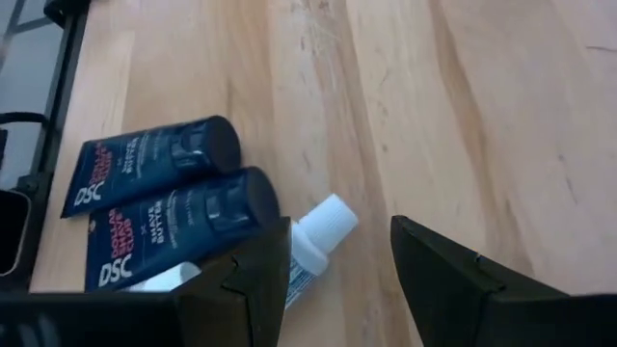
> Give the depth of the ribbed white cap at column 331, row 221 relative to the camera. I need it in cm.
11.8 cm
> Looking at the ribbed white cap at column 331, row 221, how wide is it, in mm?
19 mm
